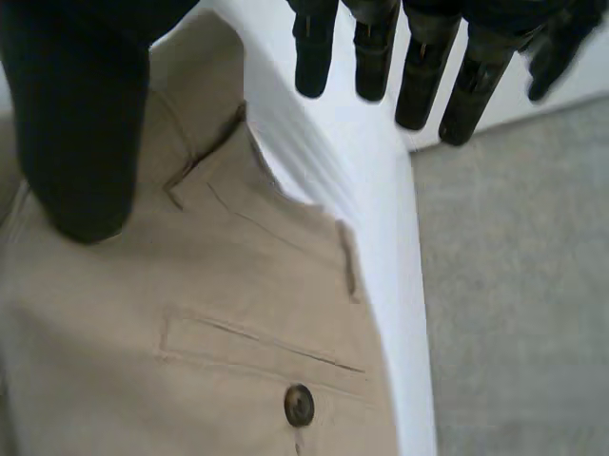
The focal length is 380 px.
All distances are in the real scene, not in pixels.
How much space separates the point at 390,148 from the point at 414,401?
456 millimetres

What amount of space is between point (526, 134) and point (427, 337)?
0.47 metres

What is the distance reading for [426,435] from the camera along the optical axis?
1.817 feet

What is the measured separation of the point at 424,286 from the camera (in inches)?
28.11

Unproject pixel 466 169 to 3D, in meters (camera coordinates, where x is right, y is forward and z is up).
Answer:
(0.357, 0.806, 0.120)

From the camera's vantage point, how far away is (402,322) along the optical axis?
1.926 ft

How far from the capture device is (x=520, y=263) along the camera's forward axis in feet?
2.12

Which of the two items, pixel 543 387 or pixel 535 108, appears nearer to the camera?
pixel 543 387

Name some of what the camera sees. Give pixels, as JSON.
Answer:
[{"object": "shorts", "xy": [190, 361]}]

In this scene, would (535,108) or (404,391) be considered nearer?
(404,391)

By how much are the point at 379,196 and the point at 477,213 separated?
25.1 centimetres

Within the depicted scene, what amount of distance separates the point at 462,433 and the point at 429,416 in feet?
0.17

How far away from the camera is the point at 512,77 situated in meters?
0.71

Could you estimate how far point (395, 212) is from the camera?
0.68 m

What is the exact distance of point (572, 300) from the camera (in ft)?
1.90

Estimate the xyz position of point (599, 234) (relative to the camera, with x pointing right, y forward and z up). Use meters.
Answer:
(0.489, 0.607, -0.015)

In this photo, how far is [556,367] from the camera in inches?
21.55
